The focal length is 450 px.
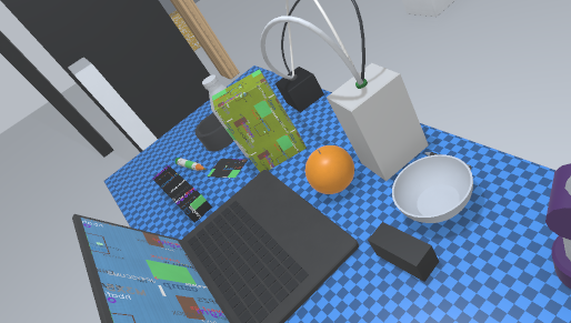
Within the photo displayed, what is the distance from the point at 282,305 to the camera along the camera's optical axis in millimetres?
650

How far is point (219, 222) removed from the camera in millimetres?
852

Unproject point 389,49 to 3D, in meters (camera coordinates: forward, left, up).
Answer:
(2.412, -0.578, 0.624)

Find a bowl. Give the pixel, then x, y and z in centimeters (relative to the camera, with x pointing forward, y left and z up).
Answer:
(433, 189), at (66.9, -22.7, -4.3)

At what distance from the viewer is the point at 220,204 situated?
0.912 m

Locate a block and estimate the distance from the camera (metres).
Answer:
(403, 251), 0.581 metres

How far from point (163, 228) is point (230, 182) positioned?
0.156 meters

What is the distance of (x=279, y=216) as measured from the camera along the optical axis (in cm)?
78.4

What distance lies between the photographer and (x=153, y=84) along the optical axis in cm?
231.8

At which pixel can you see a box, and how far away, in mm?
(182, 193), 932 mm

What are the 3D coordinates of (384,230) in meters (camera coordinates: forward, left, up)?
(0.620, -0.139, -0.095)

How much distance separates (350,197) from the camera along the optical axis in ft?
2.466

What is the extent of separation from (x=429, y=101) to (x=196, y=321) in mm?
1577

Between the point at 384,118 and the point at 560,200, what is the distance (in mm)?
314

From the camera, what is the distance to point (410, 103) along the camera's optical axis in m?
0.689

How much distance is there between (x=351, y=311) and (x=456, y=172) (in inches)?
9.82

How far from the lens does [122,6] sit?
2125mm
